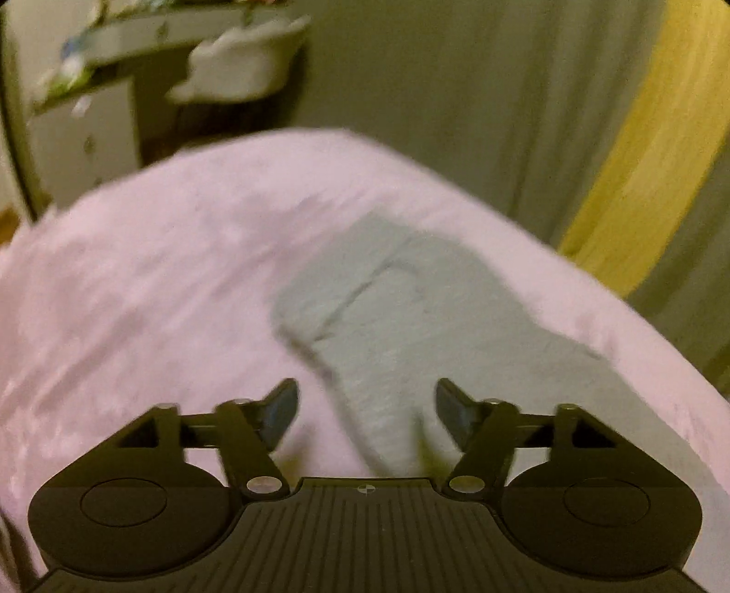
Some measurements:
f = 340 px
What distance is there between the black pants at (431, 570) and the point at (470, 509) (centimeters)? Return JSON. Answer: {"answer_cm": null}
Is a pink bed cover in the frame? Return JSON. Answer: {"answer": true}
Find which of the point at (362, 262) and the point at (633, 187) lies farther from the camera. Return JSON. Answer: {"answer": "point at (633, 187)"}
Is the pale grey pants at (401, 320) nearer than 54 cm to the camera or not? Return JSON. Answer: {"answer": true}
